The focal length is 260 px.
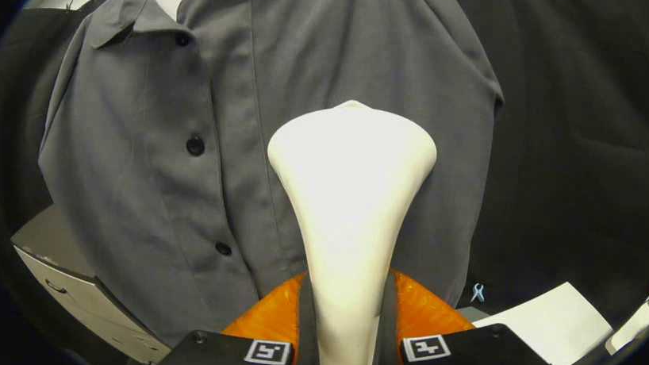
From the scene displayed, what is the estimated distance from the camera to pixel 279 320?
9.0 centimetres

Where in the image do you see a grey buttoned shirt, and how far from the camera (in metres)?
(276, 71), 0.163 metres

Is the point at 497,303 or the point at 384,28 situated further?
the point at 497,303

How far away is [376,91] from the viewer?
171 millimetres

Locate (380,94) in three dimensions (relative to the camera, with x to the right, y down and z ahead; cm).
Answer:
(4.0, -7.3, 17.1)

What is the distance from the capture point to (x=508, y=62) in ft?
2.33

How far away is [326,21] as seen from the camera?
15.3cm

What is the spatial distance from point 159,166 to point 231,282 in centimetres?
13.1

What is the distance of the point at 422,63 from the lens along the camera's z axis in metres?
0.17

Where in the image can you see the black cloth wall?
[595,112]

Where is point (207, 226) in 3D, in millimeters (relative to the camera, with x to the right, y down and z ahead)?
(-97, 43, 194)

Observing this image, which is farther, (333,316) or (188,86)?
(188,86)

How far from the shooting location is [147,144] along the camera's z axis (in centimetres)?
17.2

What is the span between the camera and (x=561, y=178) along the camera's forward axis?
0.70m

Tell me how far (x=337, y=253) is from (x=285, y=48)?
159mm

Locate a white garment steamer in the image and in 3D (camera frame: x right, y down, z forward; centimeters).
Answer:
(349, 221), at (1.2, 2.2, 12.1)

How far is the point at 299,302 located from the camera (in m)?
0.10

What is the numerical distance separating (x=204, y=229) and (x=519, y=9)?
1.29 m

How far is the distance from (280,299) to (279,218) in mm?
88

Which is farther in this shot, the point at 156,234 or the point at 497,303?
the point at 497,303
